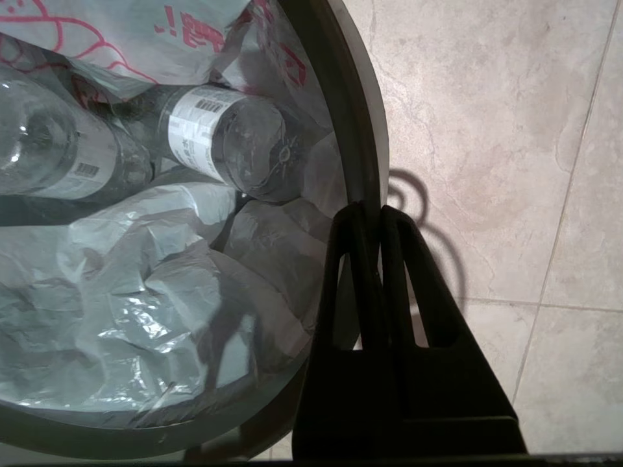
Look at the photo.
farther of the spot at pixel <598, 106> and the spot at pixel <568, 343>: The spot at pixel <568, 343>.
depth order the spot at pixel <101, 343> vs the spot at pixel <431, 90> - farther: The spot at pixel <431, 90>.
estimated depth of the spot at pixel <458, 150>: 17 inches.
